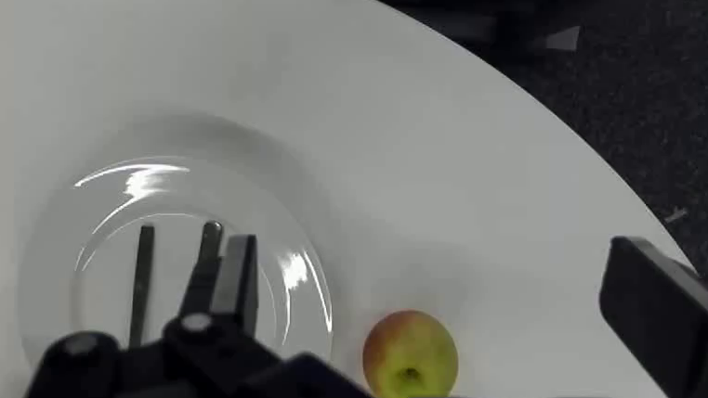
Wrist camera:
What is the depth value of point (184, 9)?
It's about 468 millimetres away.

What depth does the camera see point (130, 6) at?
The depth is 470 millimetres.

Say the depth of point (625, 301).
I'd say 159 millimetres.

800 millimetres: is point (495, 233) farther than that from the camera?
no

Estimate the camera's range to point (221, 113).
Roughly 479 millimetres.

Could you estimate how far point (505, 169) is from the camera?
Roughly 472 millimetres from the viewpoint.

How far away does point (198, 247) sit from the point where this was shot?
I'd say 486 millimetres.

Based on this photo, what's the distance between point (130, 6) and point (221, 113)?
Roughly 107 millimetres in a straight line.

